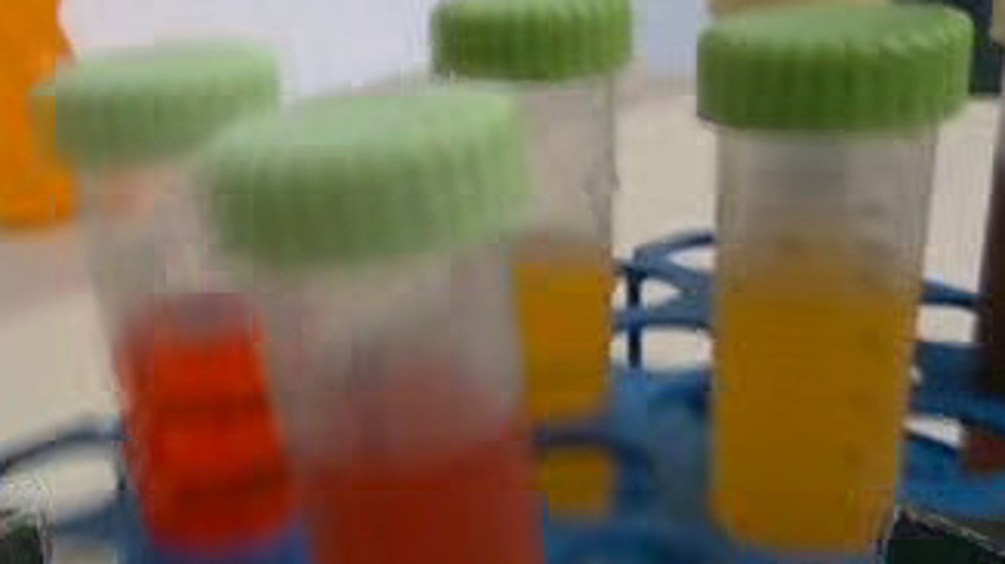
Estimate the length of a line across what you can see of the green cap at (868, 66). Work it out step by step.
Real span ≈ 3.4 cm
Edges: (698, 66), (969, 66)
Apparent span = 969 - 698 = 271 px
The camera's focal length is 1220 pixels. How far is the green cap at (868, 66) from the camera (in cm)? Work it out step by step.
Depth = focal length * real span / apparent span = 1220 * 3.4 / 271 = 15.3 cm
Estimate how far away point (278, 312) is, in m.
0.132
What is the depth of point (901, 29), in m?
0.156
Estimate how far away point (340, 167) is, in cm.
11.9
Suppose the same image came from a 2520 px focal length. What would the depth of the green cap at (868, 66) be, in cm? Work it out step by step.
Depth = focal length * real span / apparent span = 2520 * 3.4 / 271 = 31.6 cm
